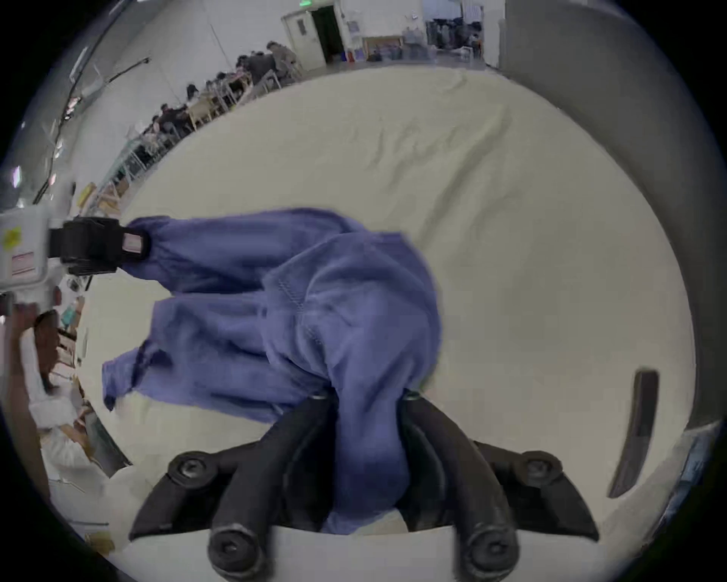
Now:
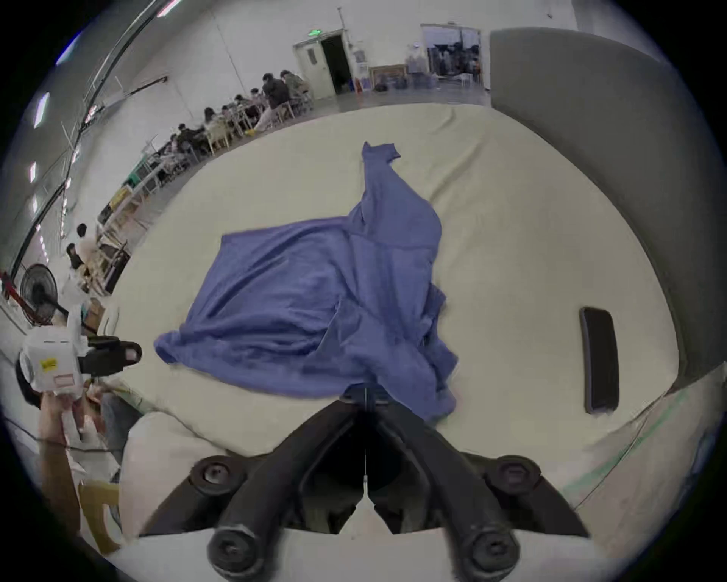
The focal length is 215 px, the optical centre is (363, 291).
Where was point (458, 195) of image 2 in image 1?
[491, 184]
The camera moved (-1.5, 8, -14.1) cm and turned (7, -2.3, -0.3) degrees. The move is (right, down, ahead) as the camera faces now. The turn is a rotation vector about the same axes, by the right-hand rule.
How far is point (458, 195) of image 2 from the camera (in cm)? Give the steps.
Same point in image 1: (491, 184)
Lens distortion: too large to triangulate
Depth by eye ≈ 36.5 cm
